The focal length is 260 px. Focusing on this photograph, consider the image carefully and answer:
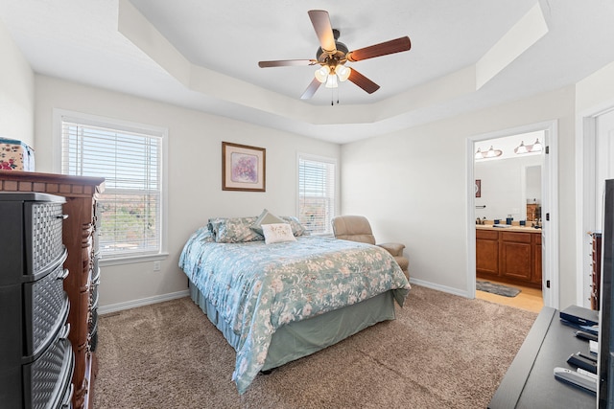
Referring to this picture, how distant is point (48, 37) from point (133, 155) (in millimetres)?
1302

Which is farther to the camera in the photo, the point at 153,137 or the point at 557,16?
the point at 153,137

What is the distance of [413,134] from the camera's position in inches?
161

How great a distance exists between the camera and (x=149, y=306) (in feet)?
10.0

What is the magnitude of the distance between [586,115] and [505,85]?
0.79m

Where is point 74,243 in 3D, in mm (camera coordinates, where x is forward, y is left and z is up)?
(1229, 1106, -187)

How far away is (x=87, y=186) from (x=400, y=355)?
239 cm

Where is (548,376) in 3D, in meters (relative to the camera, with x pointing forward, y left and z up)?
(0.90, -0.84, -0.60)

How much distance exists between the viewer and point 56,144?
2.62 metres

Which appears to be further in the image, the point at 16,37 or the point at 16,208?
the point at 16,37

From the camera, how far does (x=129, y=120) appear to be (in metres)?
3.04

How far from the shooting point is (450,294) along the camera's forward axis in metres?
3.57

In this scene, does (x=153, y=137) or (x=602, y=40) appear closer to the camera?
(x=602, y=40)

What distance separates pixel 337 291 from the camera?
214 cm

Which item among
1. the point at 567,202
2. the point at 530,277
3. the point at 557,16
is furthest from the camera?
the point at 530,277

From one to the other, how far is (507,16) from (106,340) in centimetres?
438

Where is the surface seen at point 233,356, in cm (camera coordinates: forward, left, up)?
(209, 59, -123)

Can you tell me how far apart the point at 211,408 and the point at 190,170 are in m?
2.72

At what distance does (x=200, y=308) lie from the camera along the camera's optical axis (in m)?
2.99

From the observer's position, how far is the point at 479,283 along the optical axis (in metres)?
4.19

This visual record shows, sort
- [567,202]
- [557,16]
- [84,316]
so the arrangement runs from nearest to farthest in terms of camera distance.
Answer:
1. [84,316]
2. [557,16]
3. [567,202]

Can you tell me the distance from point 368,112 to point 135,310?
4010 mm

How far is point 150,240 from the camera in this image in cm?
321
